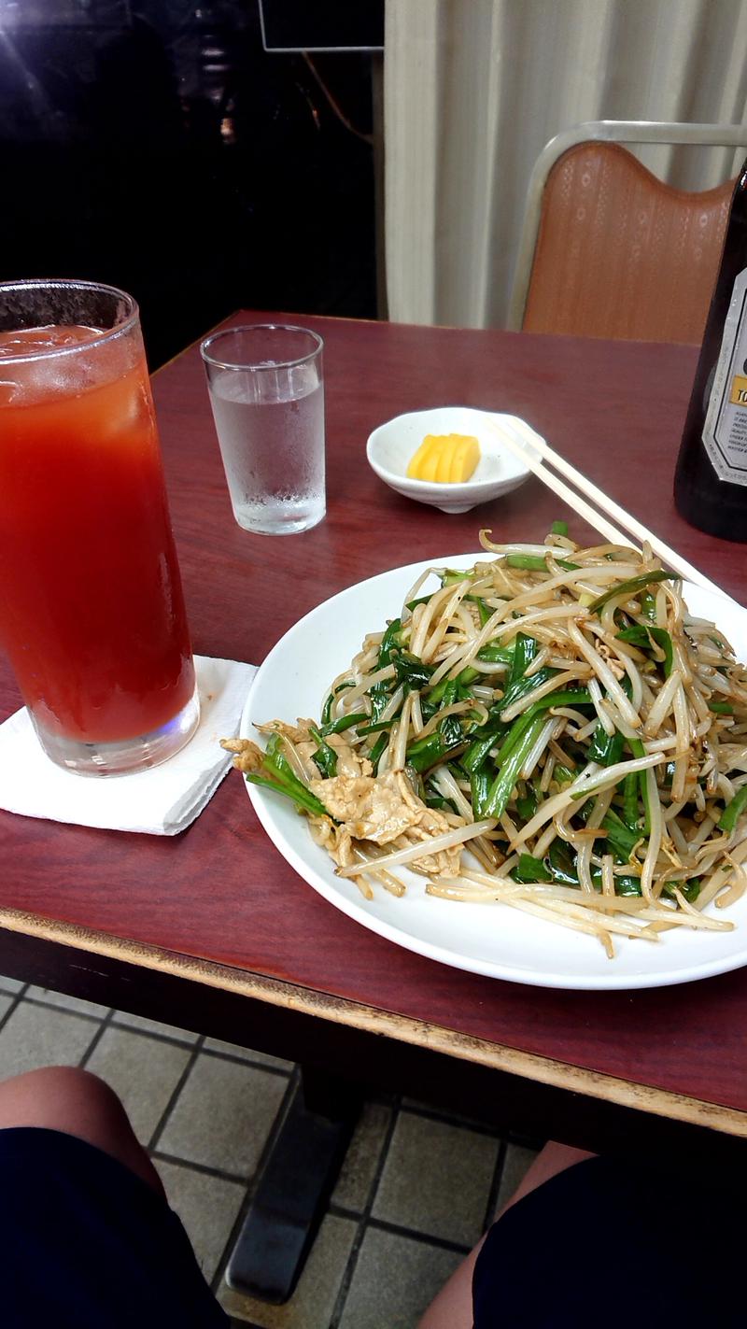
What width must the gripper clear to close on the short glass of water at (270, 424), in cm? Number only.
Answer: 5.3
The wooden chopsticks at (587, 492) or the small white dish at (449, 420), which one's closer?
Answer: wooden chopsticks
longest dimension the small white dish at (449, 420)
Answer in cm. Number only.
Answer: 8.7
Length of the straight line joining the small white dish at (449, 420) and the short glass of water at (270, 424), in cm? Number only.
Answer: 11.3
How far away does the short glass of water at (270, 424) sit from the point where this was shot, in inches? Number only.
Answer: 19.7
